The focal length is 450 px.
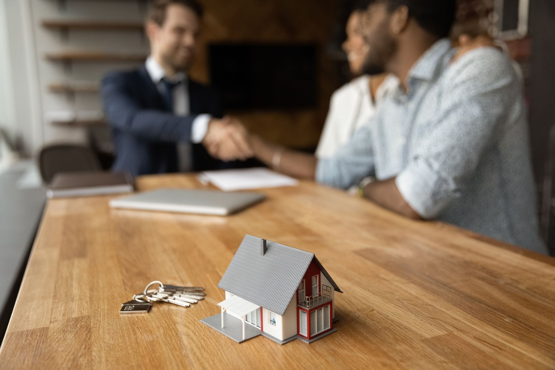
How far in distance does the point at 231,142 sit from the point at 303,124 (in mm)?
4347

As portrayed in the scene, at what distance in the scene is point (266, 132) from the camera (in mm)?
5918

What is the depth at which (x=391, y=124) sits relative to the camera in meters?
1.53

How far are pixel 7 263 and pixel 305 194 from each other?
797 millimetres

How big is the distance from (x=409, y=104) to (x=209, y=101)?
1.44 meters

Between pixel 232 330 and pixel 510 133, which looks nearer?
pixel 232 330

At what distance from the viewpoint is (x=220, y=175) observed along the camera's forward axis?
1.73 m

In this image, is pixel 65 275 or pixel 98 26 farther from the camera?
pixel 98 26

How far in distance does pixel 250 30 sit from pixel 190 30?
341 cm

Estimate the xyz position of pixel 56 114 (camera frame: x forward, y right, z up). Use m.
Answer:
(5.13, -2.52, 0.80)

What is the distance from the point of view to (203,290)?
25.9 inches

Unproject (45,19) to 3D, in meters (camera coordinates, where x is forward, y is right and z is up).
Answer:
(4.99, -2.57, 1.83)

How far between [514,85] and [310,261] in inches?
37.5

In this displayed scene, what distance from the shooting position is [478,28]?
282cm

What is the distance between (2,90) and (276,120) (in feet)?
10.7

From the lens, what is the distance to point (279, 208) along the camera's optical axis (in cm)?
120

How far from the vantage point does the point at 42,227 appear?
3.54ft

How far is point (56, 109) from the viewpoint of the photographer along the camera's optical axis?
517cm

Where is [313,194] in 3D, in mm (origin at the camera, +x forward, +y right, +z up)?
(1377, 109, -28)

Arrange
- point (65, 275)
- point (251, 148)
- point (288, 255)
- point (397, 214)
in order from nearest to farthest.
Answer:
1. point (288, 255)
2. point (65, 275)
3. point (397, 214)
4. point (251, 148)

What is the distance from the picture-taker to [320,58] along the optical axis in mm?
6066

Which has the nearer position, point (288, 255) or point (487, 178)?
point (288, 255)

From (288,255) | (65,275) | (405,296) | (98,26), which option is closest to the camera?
(288,255)
